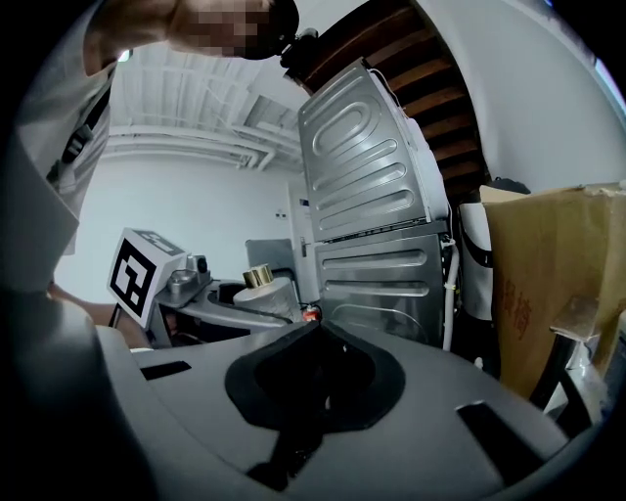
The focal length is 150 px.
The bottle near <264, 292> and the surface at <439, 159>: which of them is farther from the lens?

The surface at <439, 159>.

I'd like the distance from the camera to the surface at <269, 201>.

212.8 cm.

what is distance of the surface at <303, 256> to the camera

242.2 cm.

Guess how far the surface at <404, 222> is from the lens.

39.1 cm.

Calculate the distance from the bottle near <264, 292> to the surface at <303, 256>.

230.1 cm.

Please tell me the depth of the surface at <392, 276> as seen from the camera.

42.3 cm.

